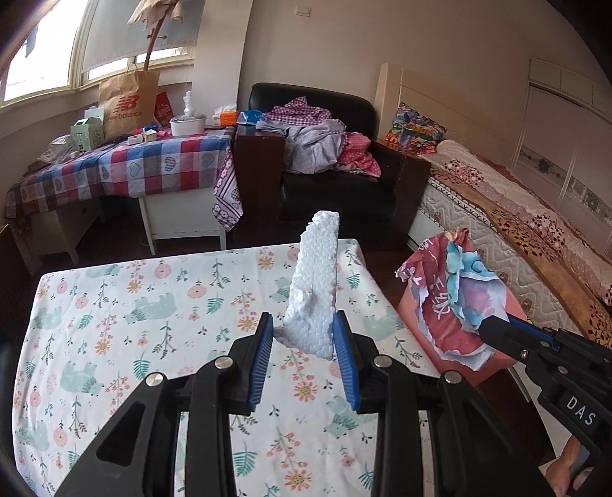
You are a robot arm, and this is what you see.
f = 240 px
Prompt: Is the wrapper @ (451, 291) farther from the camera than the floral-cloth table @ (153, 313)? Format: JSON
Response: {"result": false}

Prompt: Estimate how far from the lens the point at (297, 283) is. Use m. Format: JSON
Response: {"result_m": 0.141}

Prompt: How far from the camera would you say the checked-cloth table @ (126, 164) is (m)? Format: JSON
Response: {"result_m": 0.652}

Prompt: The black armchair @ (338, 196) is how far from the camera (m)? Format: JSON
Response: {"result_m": 0.966}

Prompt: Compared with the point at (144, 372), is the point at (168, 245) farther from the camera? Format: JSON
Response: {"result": true}

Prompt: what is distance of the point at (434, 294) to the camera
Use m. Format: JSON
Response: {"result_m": 0.152}

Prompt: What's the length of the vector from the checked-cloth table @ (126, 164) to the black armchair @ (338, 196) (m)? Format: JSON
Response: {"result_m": 0.881}

